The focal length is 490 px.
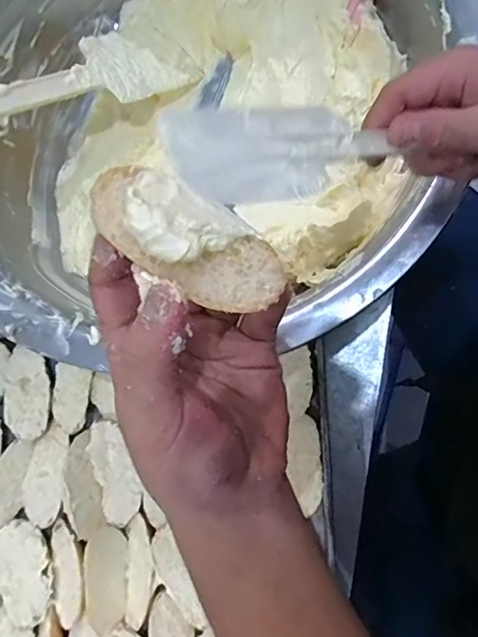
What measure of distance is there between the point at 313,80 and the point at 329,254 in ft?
0.594

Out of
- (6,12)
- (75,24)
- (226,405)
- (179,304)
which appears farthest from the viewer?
(75,24)

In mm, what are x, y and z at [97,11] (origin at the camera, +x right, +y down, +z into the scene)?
(-152, -336, 516)

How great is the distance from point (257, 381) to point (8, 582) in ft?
1.289

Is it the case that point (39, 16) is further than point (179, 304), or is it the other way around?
point (39, 16)

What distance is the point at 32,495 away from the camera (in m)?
0.508

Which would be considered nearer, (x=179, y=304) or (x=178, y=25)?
(x=179, y=304)

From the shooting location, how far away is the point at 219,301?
0.185 meters

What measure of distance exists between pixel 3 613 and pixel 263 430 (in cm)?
39.8

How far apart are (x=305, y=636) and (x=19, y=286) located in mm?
299

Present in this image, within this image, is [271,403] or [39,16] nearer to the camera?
[271,403]

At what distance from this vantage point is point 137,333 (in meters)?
0.184

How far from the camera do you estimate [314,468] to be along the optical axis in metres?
0.469

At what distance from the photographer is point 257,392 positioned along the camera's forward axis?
23.8cm

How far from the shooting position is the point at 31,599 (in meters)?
0.496

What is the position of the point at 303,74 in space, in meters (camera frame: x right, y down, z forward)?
(0.066, -0.247, 0.463)

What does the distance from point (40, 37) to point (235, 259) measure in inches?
17.99

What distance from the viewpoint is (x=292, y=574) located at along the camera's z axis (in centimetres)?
24.6

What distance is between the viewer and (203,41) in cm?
52.9

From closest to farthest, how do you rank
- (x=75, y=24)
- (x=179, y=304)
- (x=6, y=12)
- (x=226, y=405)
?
(x=179, y=304)
(x=226, y=405)
(x=6, y=12)
(x=75, y=24)

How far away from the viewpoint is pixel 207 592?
243 mm

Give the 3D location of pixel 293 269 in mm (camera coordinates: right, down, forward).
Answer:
(49, -44, 417)

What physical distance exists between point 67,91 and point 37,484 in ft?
1.218
